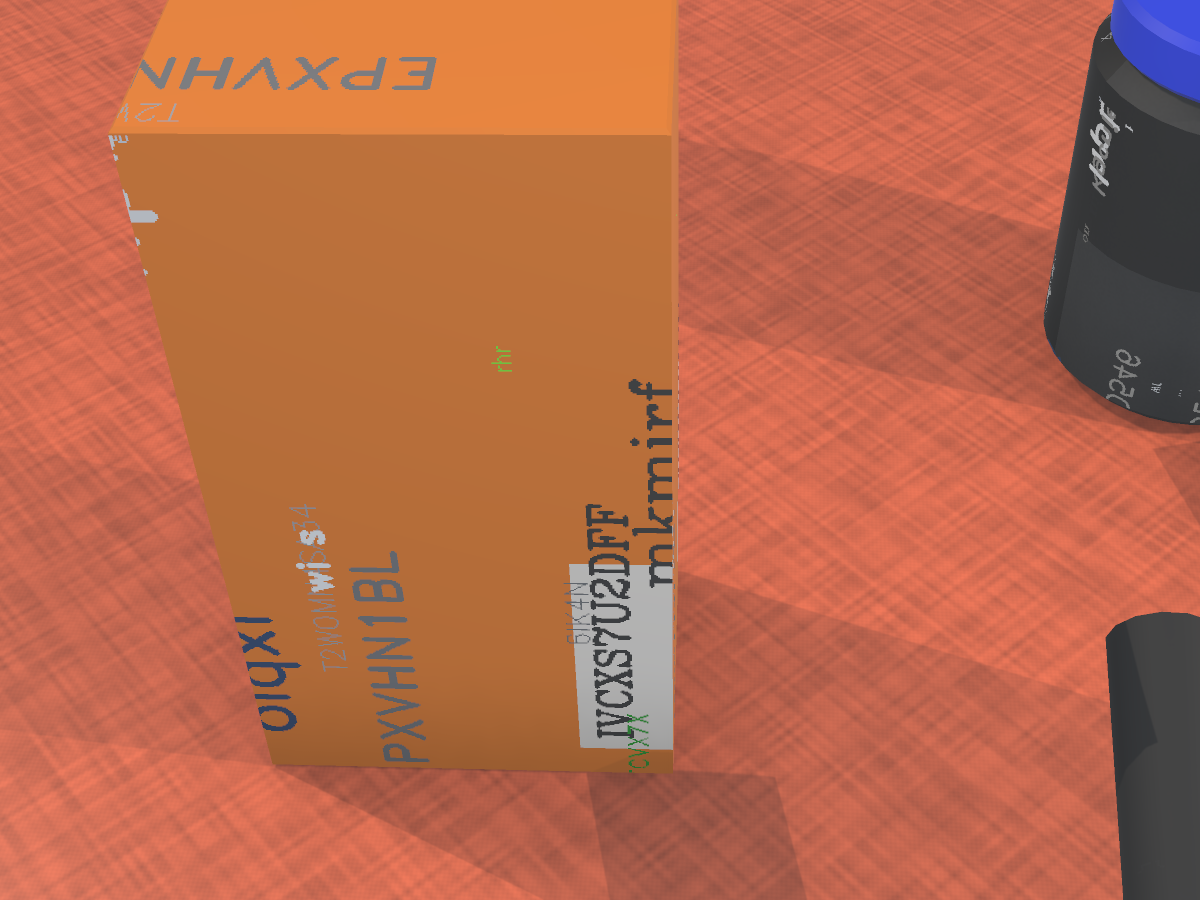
**Question:** which is deeper the point at [1114, 817] or the point at [166, 212]
**Answer:** The point at [1114, 817]

**Question:** farther from camera: the point at [322, 705] or the box at [427, 363]?
**Answer:** The point at [322, 705]

**Question:** What's the range from the camera to the point at [601, 243]?
**Answer:** ~30.0 cm

**Question:** depth from camera for the point at [555, 512]
**Answer:** ~34.5 cm

**Question:** How far back from the lens is the point at [1120, 115]?
**Answer:** ~43.2 cm

**Question:** Guess how far the point at [318, 384] is from the lens.
**Answer:** ~32.5 cm

